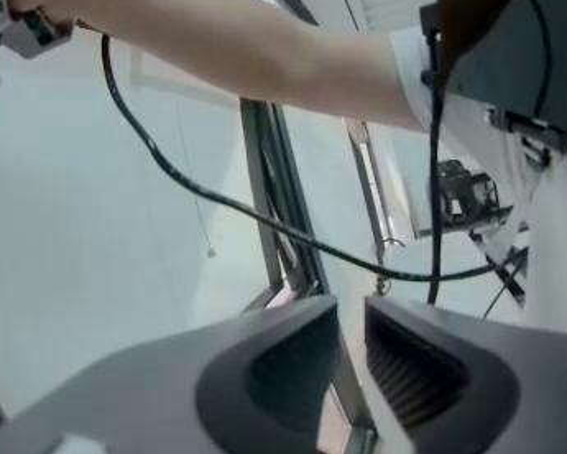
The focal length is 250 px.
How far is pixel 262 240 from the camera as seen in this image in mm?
765

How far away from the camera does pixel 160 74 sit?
48.2 cm

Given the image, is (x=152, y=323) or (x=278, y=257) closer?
(x=152, y=323)

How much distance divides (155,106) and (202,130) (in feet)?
0.463

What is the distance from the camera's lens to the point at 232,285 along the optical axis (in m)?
0.647

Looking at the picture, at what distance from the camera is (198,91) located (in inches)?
22.84

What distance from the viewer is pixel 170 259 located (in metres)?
0.508

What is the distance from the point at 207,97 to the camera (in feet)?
1.997

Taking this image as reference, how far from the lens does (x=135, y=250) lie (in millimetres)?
447

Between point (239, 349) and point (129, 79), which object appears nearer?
point (239, 349)

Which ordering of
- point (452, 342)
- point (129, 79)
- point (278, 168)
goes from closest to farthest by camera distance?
point (452, 342)
point (129, 79)
point (278, 168)

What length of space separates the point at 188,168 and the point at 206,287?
270mm

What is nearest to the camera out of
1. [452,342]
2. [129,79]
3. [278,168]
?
[452,342]

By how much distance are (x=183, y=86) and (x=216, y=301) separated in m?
0.519

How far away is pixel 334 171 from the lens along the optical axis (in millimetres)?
1345

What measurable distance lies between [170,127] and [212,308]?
16.40 inches

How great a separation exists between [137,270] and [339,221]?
0.994 meters

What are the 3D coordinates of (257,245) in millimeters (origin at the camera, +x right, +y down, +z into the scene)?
(-77, 56, 748)

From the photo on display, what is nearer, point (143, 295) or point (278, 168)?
point (143, 295)

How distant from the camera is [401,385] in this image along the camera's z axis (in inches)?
3.36

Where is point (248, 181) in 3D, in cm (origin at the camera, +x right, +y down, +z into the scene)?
(-10.5, -13.3, 74.2)

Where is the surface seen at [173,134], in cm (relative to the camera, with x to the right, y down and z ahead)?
(-25.3, -19.7, 52.2)

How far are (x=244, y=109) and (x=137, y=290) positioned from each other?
1.866 feet
